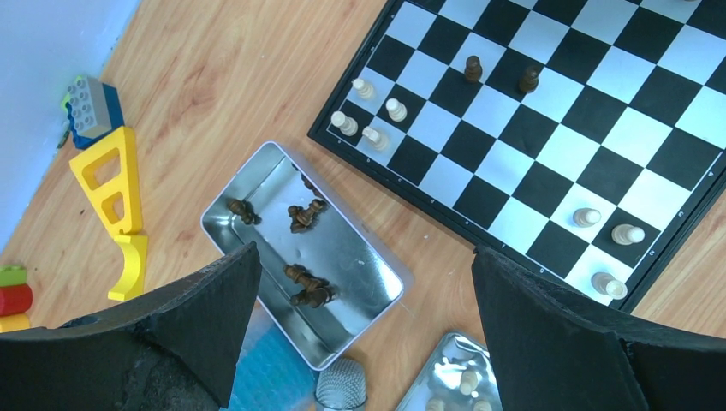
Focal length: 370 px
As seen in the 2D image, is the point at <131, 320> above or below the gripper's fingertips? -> below
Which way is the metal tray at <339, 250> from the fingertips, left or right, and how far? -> 3cm left
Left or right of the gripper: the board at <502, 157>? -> right
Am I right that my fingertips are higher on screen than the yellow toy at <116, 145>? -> no
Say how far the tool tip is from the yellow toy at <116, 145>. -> 44cm
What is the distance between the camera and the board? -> 31cm
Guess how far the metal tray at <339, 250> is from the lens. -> 37cm
